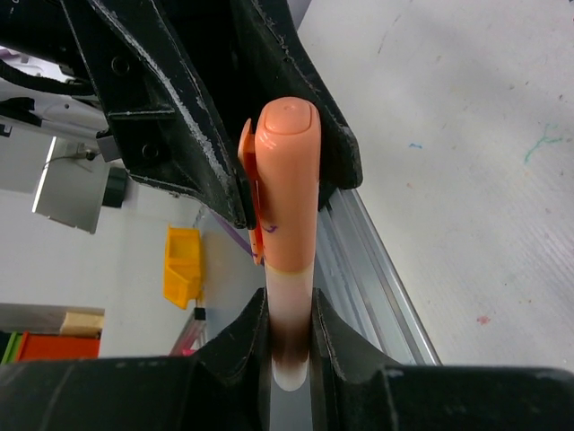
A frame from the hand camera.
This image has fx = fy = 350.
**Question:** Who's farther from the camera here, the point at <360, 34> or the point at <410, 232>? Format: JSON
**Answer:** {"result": "point at <360, 34>"}

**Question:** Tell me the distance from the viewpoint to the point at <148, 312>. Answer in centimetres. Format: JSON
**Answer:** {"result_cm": 239.8}

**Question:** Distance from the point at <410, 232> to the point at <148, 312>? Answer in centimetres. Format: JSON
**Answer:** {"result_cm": 243.8}

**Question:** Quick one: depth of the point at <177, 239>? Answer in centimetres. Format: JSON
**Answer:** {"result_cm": 86.0}

